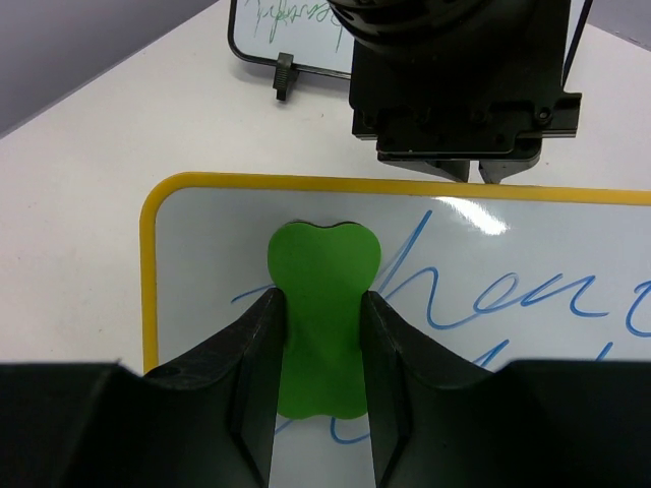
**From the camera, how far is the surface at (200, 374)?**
The depth of the surface at (200, 374) is 7.0 cm.

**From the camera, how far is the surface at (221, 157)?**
The depth of the surface at (221, 157) is 34.1 cm.

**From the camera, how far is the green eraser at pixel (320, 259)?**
The depth of the green eraser at pixel (320, 259) is 13.7 cm.

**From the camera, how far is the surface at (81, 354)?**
The depth of the surface at (81, 354) is 26.2 cm.

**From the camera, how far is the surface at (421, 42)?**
The depth of the surface at (421, 42) is 10.9 cm.

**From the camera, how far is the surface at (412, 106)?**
The depth of the surface at (412, 106) is 14.6 cm.

